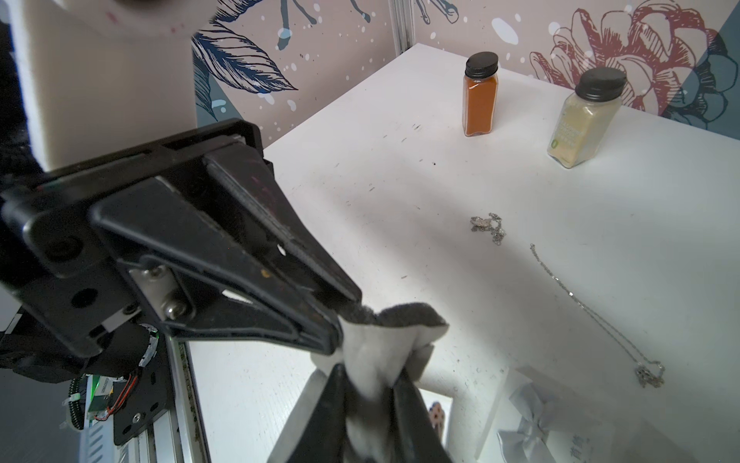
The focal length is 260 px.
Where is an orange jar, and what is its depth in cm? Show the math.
Position in the image: (481, 66)
Edge pixels: (463, 93), (496, 94)
Size in the image = √((496 - 463)² + (94 - 93)²) = 33 px
Real size ≈ 4.6 cm
Distance from the camera = focal length × real size / size in the image = 260 × 4.6 / 33 = 36.2 cm
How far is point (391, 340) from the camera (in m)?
0.078
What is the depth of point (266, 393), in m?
0.306
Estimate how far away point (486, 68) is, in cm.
35.5
